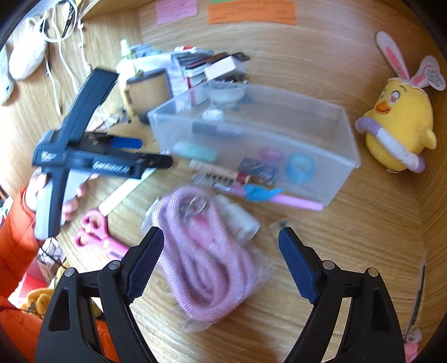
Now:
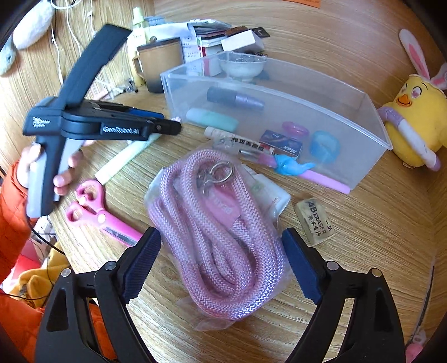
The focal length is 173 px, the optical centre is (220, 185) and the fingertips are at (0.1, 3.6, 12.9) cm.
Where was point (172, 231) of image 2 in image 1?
[163, 252]
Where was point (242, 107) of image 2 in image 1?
[222, 137]
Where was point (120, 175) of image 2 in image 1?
[120, 206]
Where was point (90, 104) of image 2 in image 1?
[89, 139]
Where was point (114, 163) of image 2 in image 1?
[114, 196]
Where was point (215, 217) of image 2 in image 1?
[195, 240]
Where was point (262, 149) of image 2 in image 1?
[232, 182]
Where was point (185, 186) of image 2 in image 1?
[171, 217]
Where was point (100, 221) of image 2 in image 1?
[105, 246]
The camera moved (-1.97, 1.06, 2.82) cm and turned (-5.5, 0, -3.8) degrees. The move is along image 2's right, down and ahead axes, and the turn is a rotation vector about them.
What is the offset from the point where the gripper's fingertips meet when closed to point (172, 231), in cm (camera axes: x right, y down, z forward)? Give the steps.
In image 1: (163, 252)
Lens distortion: too large to triangulate
Depth by eye ≈ 11.0 cm
Right of the camera ≈ -3.2 cm
Down from the camera ≈ 3.0 cm
Offset = (right, down, depth) - fingertips = (-3.2, 3.0, 11.0) - (0.1, 3.6, 12.9) = (-3.3, -0.6, -1.9) cm
Between the fingers? maybe
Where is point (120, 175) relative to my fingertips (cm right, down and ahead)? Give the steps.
In image 1: (120, 206)
Lens distortion: too large to triangulate
Depth by eye ≈ 17.7 cm
Right of the camera ≈ -11.6 cm
Down from the camera ≈ -1.2 cm
Offset = (right, down, depth) - fingertips = (-11.6, -1.2, 17.7) - (0.1, 3.6, 12.9) = (-11.7, -4.8, 4.8) cm
Between the fingers? no
